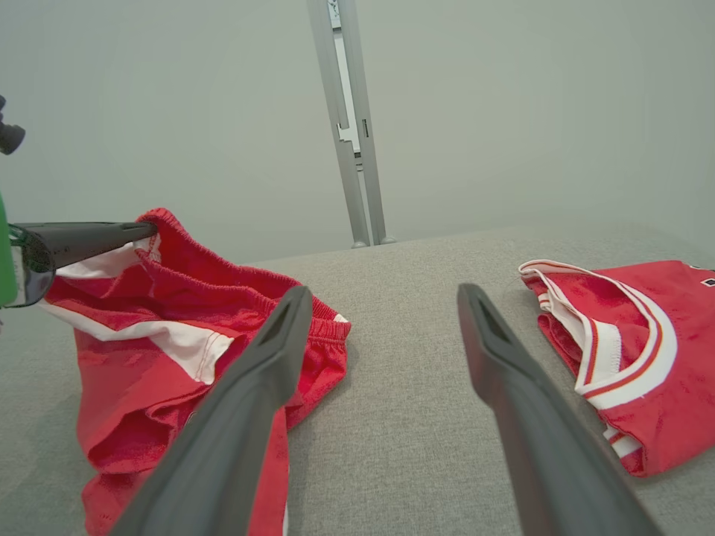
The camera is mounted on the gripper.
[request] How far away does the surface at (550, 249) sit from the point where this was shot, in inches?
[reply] about 17.1 in
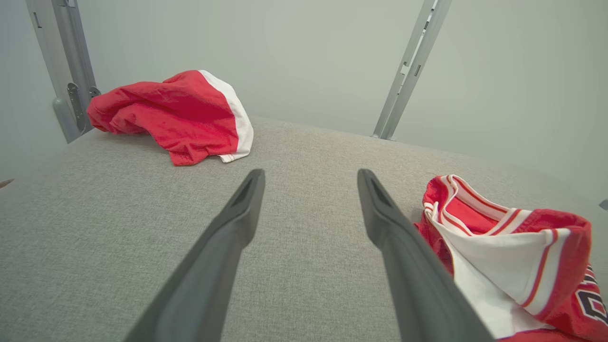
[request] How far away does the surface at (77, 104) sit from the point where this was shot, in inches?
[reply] about 29.0 in
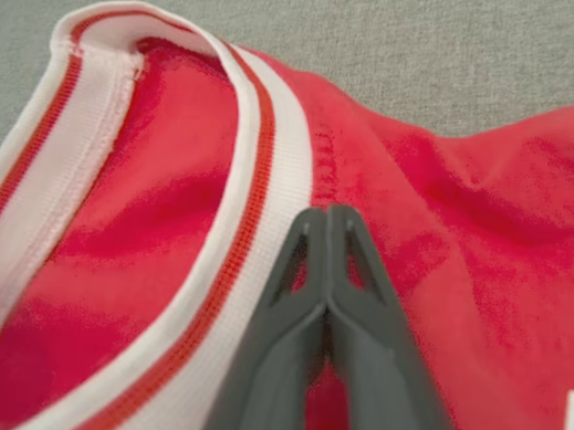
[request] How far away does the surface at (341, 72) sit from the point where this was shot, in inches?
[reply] about 7.5 in
